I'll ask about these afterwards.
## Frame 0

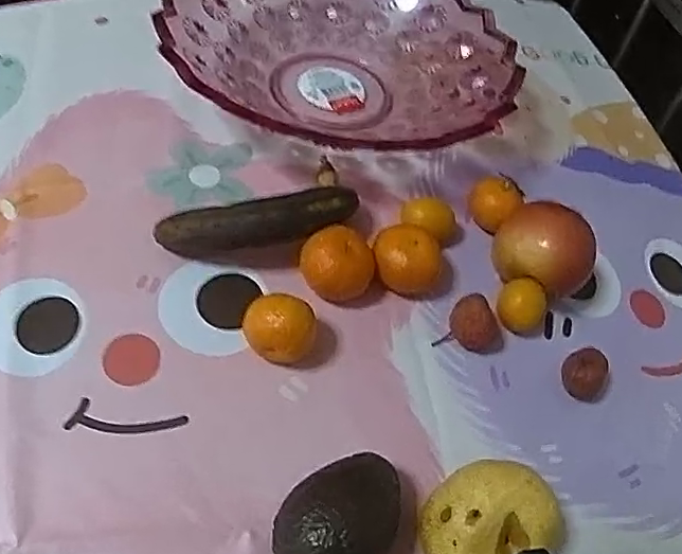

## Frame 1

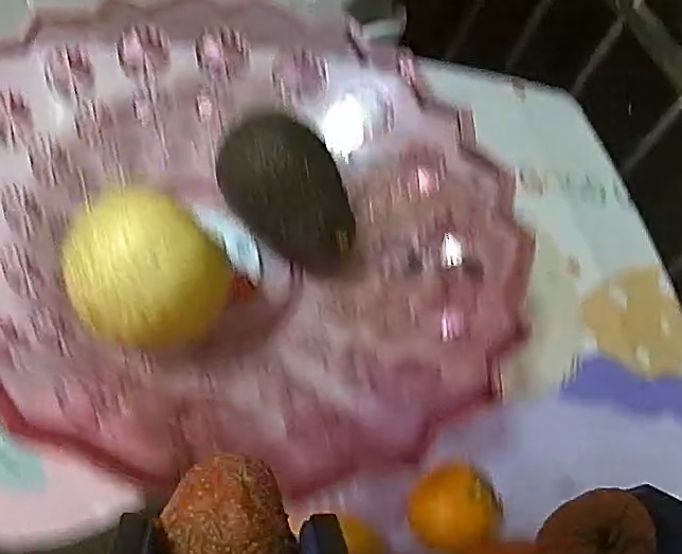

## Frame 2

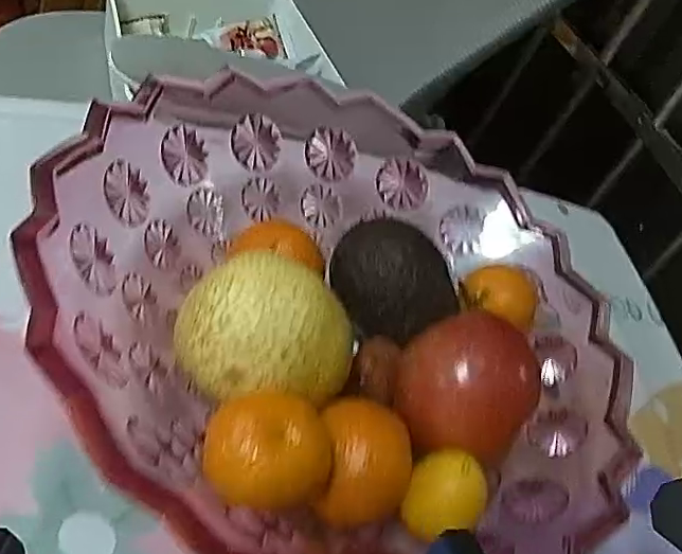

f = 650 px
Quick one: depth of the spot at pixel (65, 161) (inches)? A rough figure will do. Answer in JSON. {"result_in": 9}
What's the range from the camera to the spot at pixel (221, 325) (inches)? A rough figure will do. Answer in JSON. {"result_in": 8}
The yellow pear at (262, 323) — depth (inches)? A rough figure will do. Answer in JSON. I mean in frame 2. {"result_in": 8}
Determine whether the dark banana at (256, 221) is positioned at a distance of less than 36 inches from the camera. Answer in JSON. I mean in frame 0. {"result": true}
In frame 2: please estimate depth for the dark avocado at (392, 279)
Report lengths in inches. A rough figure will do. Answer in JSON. {"result_in": 11}
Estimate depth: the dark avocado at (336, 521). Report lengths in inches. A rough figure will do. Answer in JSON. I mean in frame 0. {"result_in": 11}
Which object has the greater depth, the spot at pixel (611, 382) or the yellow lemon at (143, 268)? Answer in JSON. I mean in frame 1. {"result": "spot at pixel (611, 382)"}
